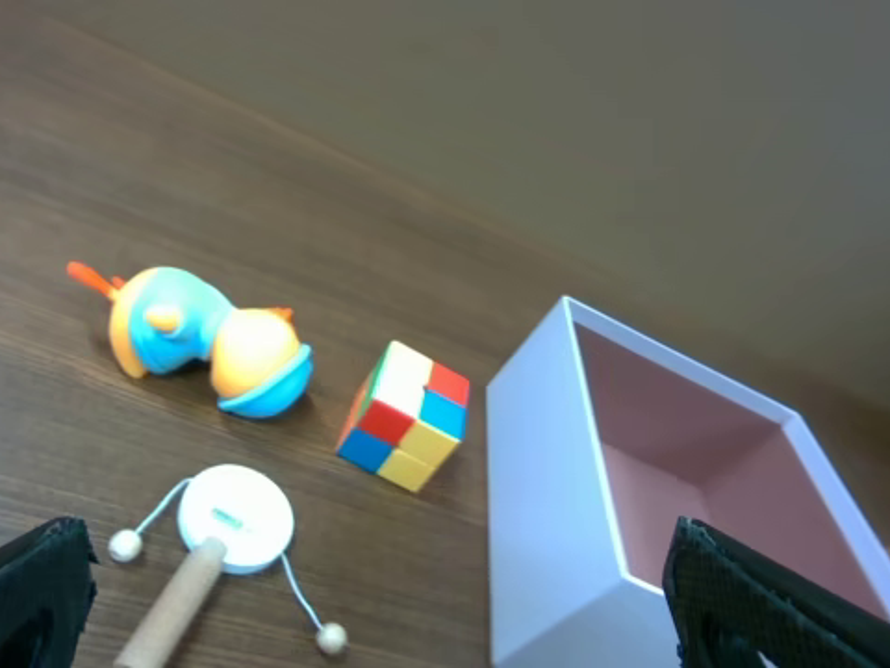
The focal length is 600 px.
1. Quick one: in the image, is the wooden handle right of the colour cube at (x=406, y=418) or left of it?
left
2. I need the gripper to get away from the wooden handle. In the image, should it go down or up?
up
